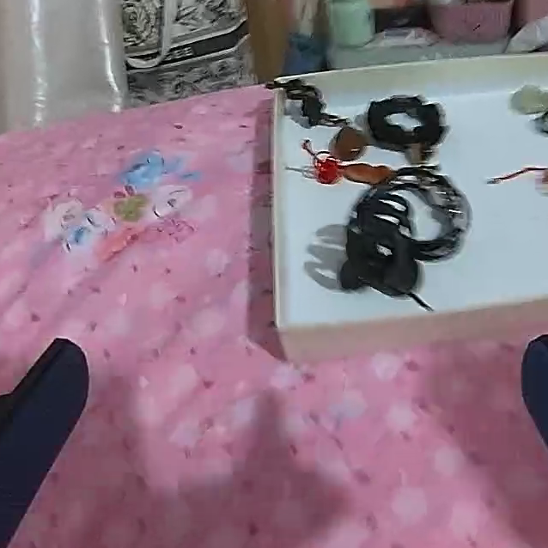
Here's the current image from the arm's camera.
Does the right half of the photo contain more or less of the black scrunchie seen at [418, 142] than the left half? Answer in JSON.
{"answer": "more"}

From the camera's own point of view, is the white tray seen at [514, 282] toward its left or right? Answer in JSON.
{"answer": "right"}

